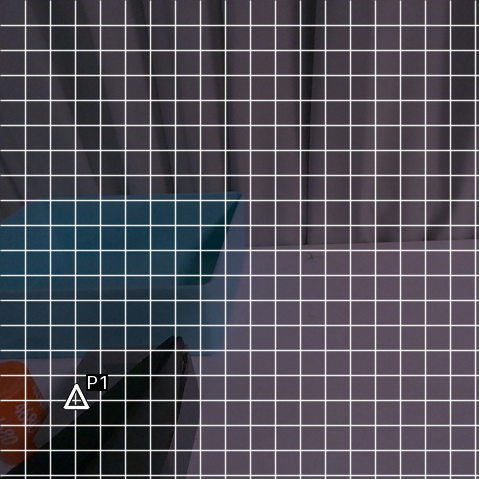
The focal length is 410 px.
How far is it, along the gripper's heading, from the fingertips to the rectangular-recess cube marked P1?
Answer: approximately 14.0 centimetres
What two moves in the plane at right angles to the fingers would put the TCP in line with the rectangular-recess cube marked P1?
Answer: left by 18.4 centimetres, down by 19.0 centimetres
